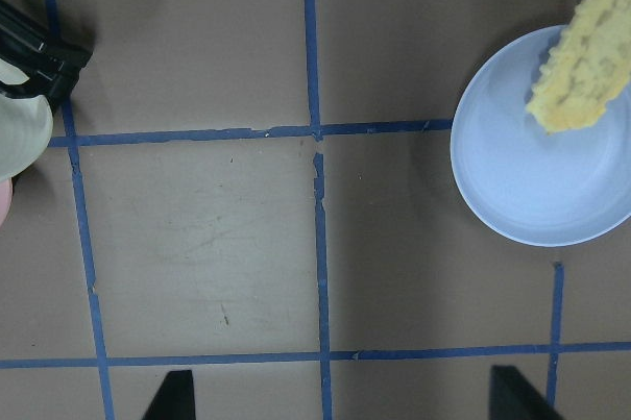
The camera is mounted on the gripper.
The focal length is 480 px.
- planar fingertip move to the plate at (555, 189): Right 23.4 centimeters, up 4.1 centimeters
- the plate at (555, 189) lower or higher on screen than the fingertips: Higher
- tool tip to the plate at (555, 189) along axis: 31.1 centimeters
